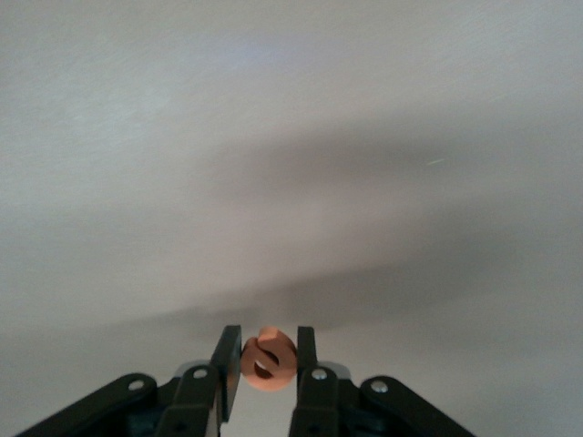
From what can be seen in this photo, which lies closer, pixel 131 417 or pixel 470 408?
pixel 131 417

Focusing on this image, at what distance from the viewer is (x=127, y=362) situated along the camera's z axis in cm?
20.8

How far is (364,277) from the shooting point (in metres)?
0.199

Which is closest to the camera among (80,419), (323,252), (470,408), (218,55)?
(80,419)

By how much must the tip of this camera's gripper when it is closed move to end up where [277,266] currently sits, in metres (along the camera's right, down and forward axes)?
(0.002, -0.034, 0.032)

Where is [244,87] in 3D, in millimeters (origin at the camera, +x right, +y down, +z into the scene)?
(-24, -65, 173)

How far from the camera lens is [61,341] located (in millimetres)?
204

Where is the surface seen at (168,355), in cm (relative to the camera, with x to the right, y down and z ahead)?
(-7.4, 8.0, 20.7)

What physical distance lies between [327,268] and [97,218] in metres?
0.127

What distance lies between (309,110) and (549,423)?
9.92 inches

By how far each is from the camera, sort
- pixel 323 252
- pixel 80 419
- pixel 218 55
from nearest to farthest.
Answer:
pixel 80 419 → pixel 218 55 → pixel 323 252

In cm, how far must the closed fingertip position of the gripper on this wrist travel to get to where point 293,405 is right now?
7.9

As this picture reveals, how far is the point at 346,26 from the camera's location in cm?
16.8

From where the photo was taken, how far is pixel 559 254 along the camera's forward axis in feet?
0.656

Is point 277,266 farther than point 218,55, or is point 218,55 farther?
point 277,266

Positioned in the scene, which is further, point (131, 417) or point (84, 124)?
point (84, 124)

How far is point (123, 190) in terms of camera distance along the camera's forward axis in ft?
0.603

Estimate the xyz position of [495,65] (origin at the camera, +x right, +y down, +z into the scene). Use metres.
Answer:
(0.100, -0.077, 0.174)

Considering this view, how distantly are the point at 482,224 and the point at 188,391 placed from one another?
0.556 ft

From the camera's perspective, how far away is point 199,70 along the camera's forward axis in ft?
0.560

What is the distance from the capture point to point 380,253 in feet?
0.643

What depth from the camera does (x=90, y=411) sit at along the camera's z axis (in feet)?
0.323

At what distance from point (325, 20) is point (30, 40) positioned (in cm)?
14.0

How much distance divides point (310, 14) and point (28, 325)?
0.228m

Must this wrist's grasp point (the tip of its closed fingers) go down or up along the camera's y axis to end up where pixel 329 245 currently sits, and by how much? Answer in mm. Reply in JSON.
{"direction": "up", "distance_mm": 46}

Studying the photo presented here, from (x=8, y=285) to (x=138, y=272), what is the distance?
0.241 feet

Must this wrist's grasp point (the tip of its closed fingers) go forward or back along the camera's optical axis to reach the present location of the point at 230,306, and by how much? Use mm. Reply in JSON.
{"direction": "forward", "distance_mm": 37}
